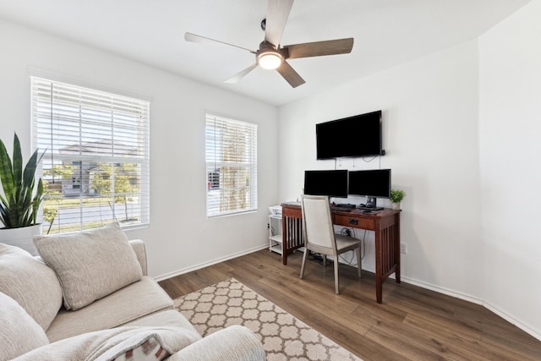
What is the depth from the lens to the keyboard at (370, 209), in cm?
256.2
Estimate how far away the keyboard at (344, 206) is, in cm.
285.4
